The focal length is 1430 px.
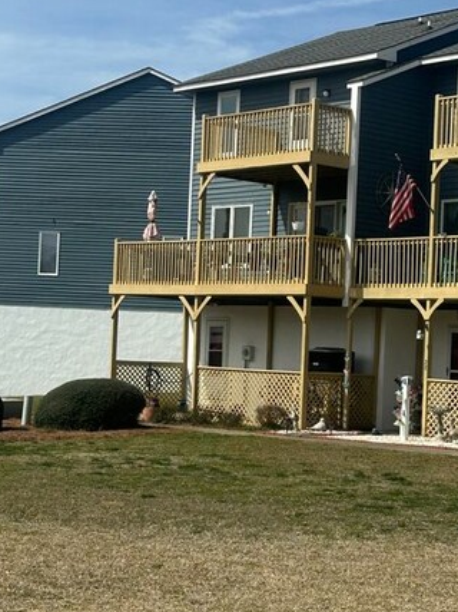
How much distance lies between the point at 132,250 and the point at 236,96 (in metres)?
5.00

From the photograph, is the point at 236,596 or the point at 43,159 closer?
the point at 236,596

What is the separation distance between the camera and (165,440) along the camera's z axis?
27106mm

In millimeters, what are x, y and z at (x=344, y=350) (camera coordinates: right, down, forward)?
(2601, 1002, 32293)

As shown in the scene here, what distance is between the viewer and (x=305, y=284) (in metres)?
31.1

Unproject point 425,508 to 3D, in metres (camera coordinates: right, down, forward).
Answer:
(2.40, 2.46, 17.41)

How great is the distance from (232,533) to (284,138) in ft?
62.6

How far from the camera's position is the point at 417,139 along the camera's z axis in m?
33.4

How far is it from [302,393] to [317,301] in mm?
3221

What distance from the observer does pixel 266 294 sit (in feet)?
104

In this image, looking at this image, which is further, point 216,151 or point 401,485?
point 216,151

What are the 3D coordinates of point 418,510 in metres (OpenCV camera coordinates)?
(2.27, 2.45, 17.10)

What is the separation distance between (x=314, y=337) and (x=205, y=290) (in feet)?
9.94

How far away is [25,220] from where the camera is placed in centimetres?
4447

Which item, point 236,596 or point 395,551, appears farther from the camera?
point 395,551

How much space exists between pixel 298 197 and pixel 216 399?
229 inches

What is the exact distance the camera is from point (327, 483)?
66.0 feet

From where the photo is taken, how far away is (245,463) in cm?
2285

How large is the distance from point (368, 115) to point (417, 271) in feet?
13.4

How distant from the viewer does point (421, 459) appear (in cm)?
2397

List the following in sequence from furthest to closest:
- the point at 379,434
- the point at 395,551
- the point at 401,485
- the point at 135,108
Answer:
the point at 135,108, the point at 379,434, the point at 401,485, the point at 395,551

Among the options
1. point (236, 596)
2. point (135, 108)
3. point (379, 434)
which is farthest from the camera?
point (135, 108)

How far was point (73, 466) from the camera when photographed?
22.1 meters
